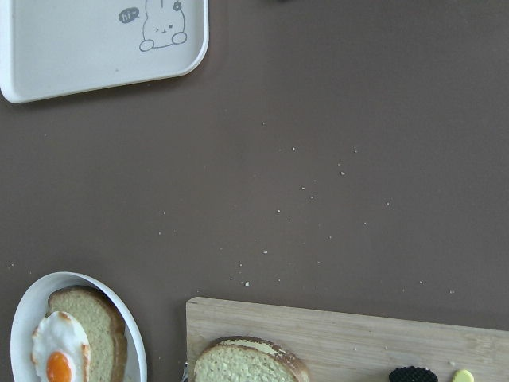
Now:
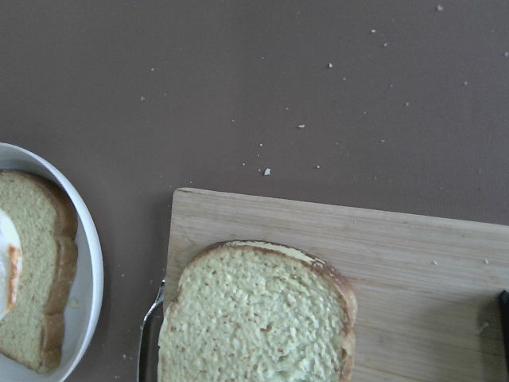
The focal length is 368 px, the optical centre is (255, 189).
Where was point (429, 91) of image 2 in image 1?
[343, 229]
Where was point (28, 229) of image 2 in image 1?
[92, 330]
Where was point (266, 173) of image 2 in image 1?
[246, 285]
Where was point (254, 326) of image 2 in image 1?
out of view
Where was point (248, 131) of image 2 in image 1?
[231, 256]
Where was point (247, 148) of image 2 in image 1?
[232, 267]
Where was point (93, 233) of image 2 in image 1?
[135, 330]
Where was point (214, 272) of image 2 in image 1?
[215, 362]
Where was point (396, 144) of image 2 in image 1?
[327, 264]
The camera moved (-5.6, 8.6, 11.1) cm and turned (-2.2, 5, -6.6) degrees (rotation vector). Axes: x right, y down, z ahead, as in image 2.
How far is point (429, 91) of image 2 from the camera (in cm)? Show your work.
In image 1: (343, 229)
Lens distortion: small
Corrected for the turn = (343, 229) rotated by (2.2, -5, 6.6) degrees = (305, 222)
Parallax in y = 222 − 91 = 131 px
Pixels from centre = 222 − 189 = 33 px
Depth = (focal length × move down − pixels from centre × move ahead) / parallax = (368 × 8.6 − 33 × 11.1) / 131 = (3164.8 − 366.3) / 131 = 2798.5 / 131 = 21.4 cm
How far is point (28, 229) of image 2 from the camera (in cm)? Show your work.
In image 1: (92, 330)
Lens distortion: small
Corrected for the turn = (92, 330) rotated by (2.2, -5, 6.6) degrees = (39, 298)
Parallax in y = 298 − 229 = 69 px
Pixels from centre = 298 − 189 = 109 px
Depth = (focal length × move down − pixels from centre × move ahead) / parallax = (368 × 8.6 − 109 × 11.1) / 69 = (3164.8 − 1209.9) / 69 = 1954.9 / 69 = 28.3 cm
